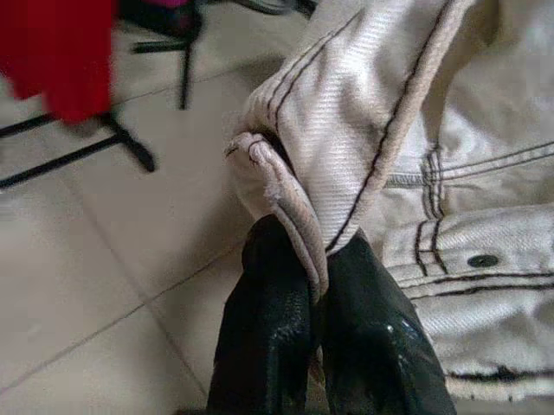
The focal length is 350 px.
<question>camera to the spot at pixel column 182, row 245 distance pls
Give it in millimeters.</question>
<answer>Approx. 849 millimeters.</answer>
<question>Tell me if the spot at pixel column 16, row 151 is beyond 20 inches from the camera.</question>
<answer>Yes.</answer>
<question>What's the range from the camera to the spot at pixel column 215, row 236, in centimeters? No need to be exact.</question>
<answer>Approx. 87 centimeters.</answer>
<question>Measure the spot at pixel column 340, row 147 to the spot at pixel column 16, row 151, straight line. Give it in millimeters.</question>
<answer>Approx. 1034 millimeters.</answer>
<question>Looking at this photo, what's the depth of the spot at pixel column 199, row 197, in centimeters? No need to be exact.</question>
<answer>Approx. 89 centimeters.</answer>
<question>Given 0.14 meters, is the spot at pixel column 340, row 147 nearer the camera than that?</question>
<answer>Yes.</answer>
